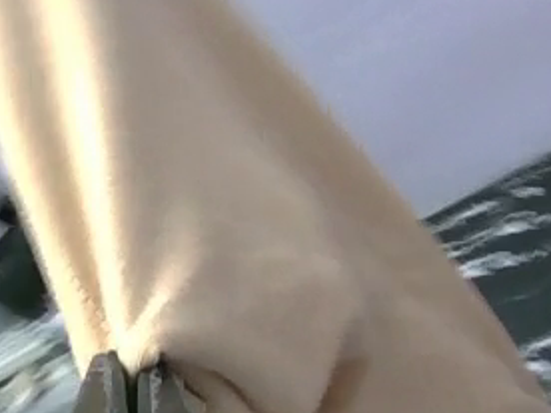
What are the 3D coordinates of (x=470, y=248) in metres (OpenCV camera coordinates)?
(0.204, 0.047, 0.880)

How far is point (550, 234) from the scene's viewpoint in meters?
0.844

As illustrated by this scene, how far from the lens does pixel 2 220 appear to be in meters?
0.632

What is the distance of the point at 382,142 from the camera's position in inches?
36.20

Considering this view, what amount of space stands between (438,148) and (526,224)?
5.26 inches

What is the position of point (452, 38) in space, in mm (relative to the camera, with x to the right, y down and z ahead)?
(176, -169, 854)

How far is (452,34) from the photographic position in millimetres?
851

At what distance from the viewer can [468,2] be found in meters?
0.832

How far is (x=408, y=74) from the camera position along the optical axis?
0.870 m

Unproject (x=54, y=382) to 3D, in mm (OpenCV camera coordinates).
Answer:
(-308, 247, 1053)

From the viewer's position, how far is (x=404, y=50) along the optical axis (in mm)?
852

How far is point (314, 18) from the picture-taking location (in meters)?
0.811

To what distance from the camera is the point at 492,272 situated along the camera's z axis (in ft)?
2.782
